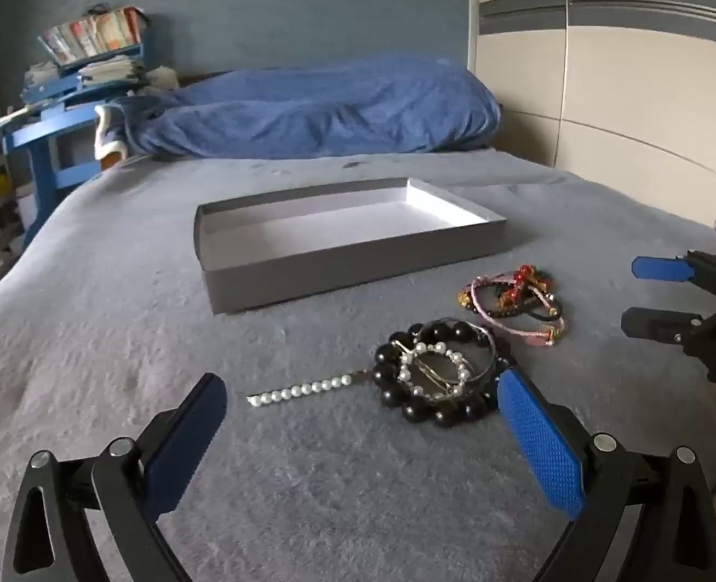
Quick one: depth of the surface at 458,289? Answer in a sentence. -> The surface at 458,289 is at a depth of 27.3 cm.
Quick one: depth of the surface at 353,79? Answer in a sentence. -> The surface at 353,79 is at a depth of 107.5 cm.
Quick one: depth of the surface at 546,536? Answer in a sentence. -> The surface at 546,536 is at a depth of 9.5 cm.
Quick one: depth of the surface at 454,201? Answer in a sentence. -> The surface at 454,201 is at a depth of 39.2 cm.
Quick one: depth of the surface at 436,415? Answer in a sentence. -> The surface at 436,415 is at a depth of 15.4 cm.
